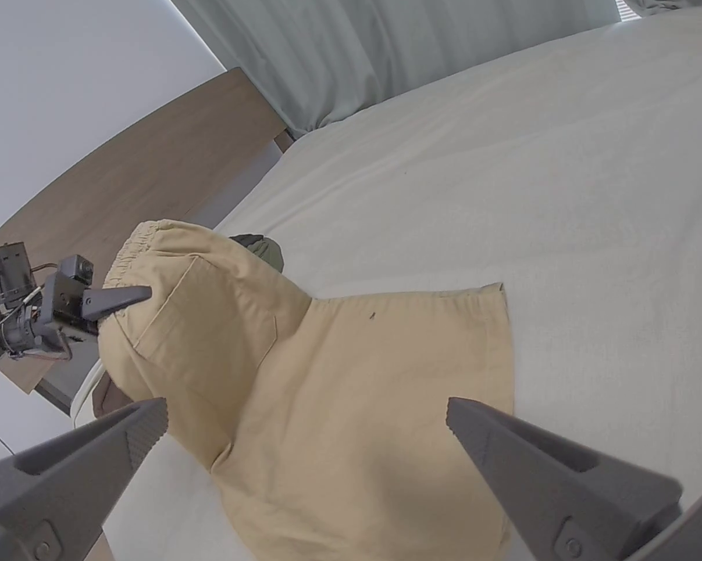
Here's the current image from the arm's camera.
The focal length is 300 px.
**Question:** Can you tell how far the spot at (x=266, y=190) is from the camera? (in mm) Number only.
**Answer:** 968

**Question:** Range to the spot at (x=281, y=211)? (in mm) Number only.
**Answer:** 741

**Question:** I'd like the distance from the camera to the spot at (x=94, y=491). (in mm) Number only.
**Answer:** 46

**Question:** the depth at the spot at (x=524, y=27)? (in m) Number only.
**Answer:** 0.737

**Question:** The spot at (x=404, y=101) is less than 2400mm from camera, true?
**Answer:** yes

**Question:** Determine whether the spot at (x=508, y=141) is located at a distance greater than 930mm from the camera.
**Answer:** no

